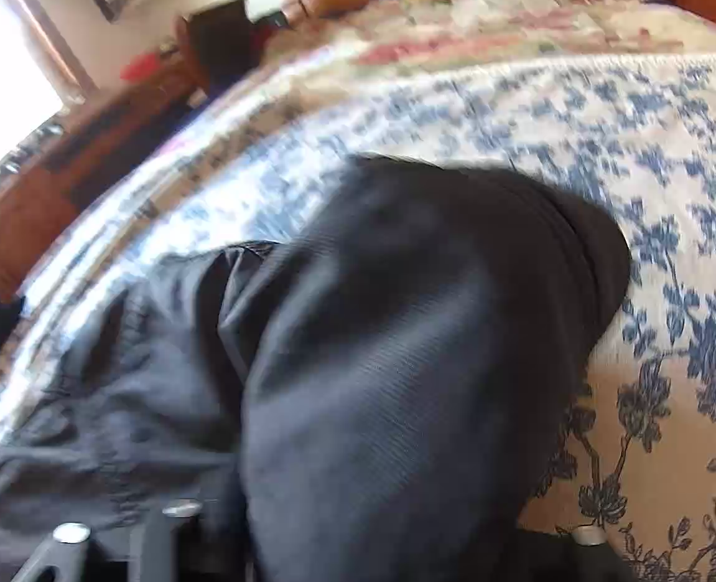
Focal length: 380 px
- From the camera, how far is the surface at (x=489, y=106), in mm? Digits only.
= 329
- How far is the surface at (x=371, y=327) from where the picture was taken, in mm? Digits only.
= 80
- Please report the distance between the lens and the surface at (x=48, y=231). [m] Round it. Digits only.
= 0.95
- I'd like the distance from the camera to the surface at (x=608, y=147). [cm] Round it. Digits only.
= 22
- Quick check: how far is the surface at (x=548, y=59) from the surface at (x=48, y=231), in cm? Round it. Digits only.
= 138
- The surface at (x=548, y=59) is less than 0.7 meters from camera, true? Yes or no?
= yes
